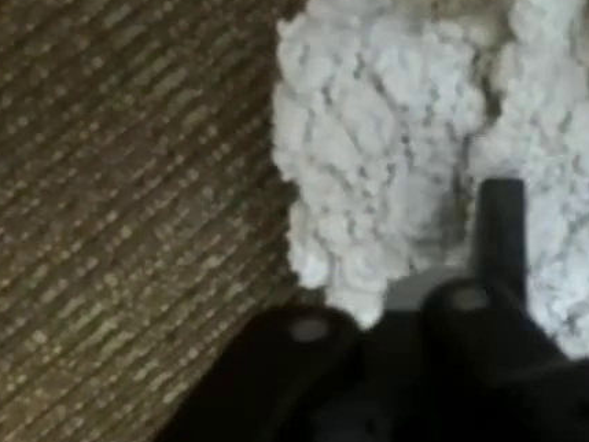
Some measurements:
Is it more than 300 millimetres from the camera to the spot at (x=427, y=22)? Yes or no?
No
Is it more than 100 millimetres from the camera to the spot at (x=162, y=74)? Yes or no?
Yes
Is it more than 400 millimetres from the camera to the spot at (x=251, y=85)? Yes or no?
No
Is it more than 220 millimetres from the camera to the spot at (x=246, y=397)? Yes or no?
No
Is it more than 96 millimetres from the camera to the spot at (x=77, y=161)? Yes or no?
Yes
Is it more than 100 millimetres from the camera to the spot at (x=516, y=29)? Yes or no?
Yes
